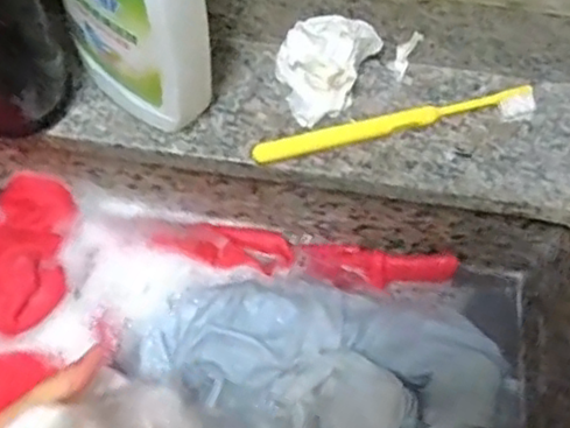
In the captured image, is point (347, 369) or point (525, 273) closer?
point (347, 369)

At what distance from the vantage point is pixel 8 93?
1.423ft

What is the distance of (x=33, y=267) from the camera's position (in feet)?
1.597

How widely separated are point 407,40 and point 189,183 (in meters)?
0.172

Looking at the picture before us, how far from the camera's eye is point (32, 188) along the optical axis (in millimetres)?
518

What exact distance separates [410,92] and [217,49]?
0.126 meters

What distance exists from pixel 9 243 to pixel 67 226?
0.038 meters

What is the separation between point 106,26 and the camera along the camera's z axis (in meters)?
0.394

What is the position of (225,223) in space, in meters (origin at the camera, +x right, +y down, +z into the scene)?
(-0.043, 0.007, 0.548)

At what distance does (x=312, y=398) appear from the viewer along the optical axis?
48.0 cm

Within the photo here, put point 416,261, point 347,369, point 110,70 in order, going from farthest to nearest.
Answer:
1. point 416,261
2. point 347,369
3. point 110,70

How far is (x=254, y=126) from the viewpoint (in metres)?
0.458

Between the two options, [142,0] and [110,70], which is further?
[110,70]

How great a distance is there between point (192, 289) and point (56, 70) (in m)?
0.171

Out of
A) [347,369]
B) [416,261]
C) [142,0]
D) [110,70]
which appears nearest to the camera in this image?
[142,0]

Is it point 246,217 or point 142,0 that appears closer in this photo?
point 142,0

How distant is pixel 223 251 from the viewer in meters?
0.523

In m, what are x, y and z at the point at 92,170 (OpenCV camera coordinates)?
(-0.130, -0.029, 0.509)

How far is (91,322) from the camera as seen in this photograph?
0.501m

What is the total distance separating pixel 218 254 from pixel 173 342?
6.8cm

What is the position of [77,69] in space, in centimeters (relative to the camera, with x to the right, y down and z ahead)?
(-12.9, -9.0, 46.6)

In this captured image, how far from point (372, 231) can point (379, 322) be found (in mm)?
64

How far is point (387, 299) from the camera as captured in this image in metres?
0.543
